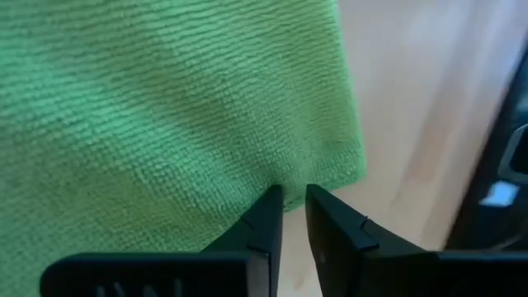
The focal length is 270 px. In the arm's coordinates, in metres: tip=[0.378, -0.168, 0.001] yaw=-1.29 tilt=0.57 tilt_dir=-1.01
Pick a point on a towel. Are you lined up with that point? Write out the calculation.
Towel: at (178, 106)
Going straight down, the gripper lands at: (286, 195)
Error right in the picture ≈ -0.041 m
Error up in the picture ≈ 0.038 m
Picture right, in the arm's axes = (cos(yaw), sin(yaw)) = (cos(-1.29), sin(-1.29)) = (0.277, -0.961)
Picture up, in the arm's axes = (-sin(yaw), cos(yaw)) = (0.961, 0.277)
Move = error right · picture right + error up · picture up = -0.041 · (0.277, -0.961) + 0.038 · (0.961, 0.277) = (0.025, 0.050) m
New position = tip + move = (0.378, -0.168) + (0.025, 0.050) = (0.403, -0.118) m
Length of the move = √(0.025² + 0.050²) = 0.056 m
Lined up (within 0.02 m)? 0.056 ≥ 0.02, so no
